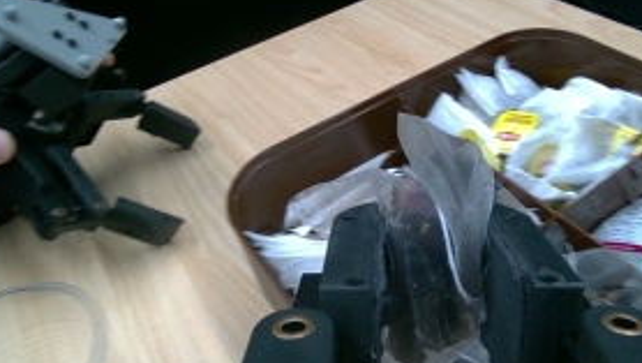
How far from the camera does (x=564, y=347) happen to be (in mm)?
68

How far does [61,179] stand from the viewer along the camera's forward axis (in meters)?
0.29

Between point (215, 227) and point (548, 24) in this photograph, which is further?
point (548, 24)

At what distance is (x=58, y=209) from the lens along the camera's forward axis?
0.915ft

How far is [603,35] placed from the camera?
0.43 m

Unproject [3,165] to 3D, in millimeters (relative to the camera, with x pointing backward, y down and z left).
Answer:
(-287, -8, 166)

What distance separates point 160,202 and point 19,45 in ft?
0.42

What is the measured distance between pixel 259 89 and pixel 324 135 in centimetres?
17.3

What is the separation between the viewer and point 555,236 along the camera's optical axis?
218 millimetres

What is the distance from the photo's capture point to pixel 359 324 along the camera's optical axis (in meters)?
0.07

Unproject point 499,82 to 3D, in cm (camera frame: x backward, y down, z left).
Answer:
(-32.3, -6.6, -11.9)

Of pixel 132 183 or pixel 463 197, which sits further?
pixel 132 183

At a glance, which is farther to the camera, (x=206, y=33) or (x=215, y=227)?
(x=206, y=33)

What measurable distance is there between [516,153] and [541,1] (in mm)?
305

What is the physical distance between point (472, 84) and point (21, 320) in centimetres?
30.1

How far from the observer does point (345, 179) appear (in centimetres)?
27.6

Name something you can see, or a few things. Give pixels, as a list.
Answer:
- clear-wrapped dark tea sachet [439, 243]

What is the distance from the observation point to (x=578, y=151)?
0.26 metres
